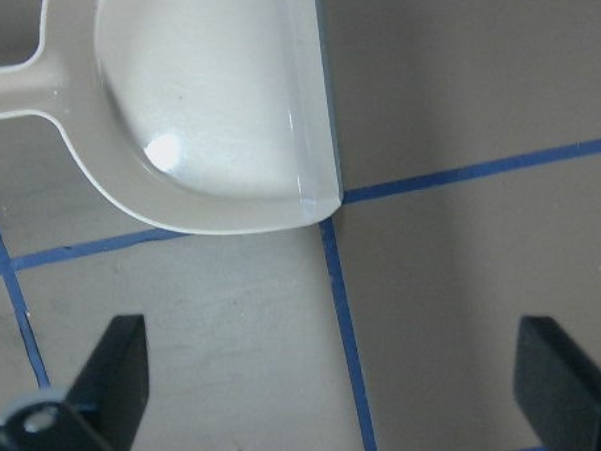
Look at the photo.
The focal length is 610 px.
**Give me the range from the camera to the spot at pixel (149, 100).**
~42.0 centimetres

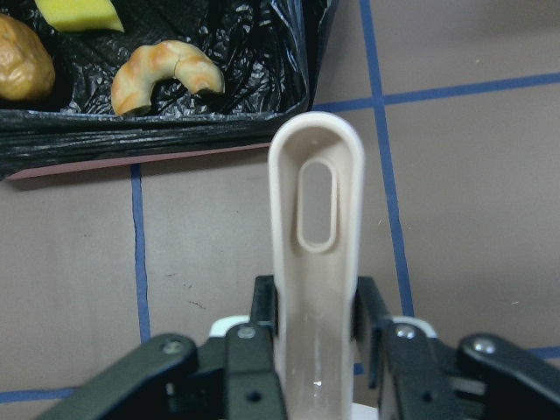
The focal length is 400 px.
**Give me the range from the camera to the spot at pixel (477, 213).**
~36.0 centimetres

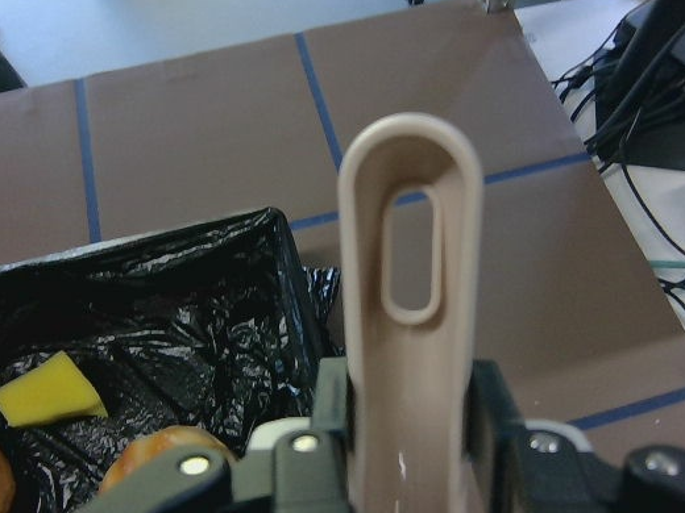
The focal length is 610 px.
**Give me the range from the camera to the spot at pixel (95, 130).**
~63.8 centimetres

